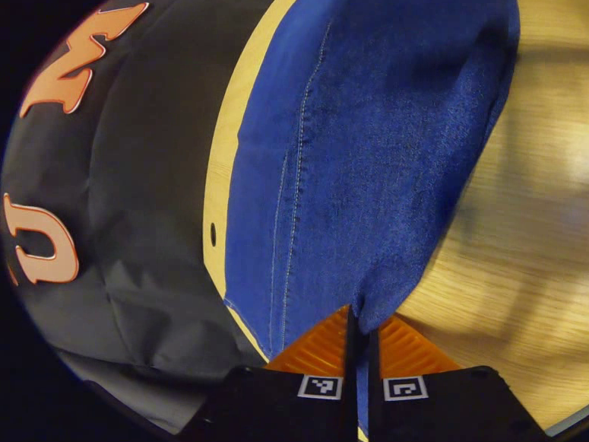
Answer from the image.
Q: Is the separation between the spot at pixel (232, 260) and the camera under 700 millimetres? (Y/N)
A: Y.
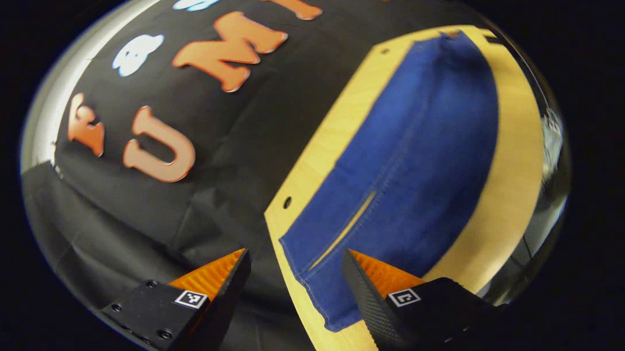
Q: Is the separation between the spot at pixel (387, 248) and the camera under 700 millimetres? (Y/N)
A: Y.
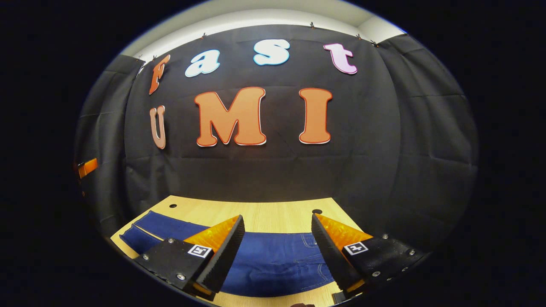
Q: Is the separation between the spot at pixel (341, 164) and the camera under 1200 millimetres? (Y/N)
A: Y.
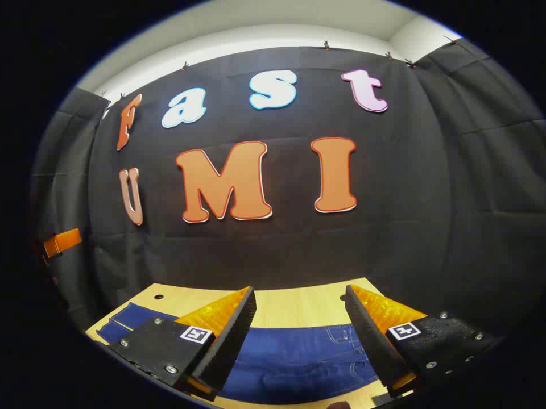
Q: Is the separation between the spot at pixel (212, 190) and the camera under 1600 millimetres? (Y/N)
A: Y.
